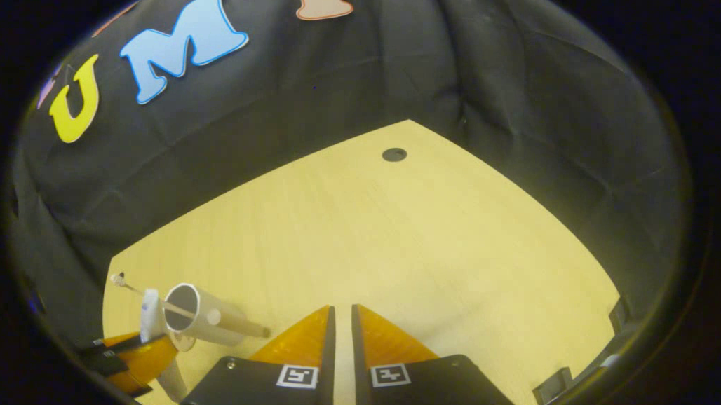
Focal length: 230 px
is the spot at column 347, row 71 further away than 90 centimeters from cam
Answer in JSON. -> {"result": false}
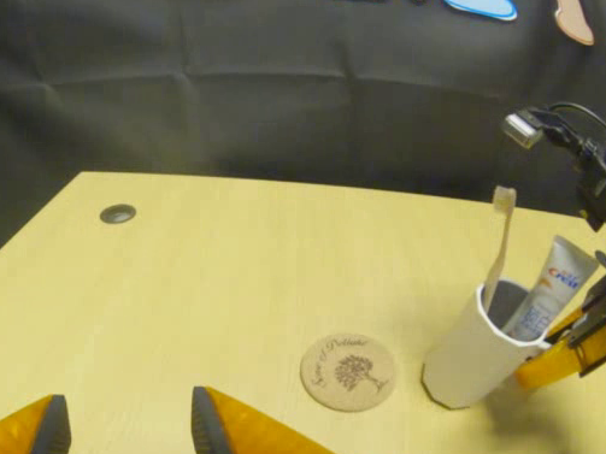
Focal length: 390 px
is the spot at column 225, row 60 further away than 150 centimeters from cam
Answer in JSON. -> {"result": false}
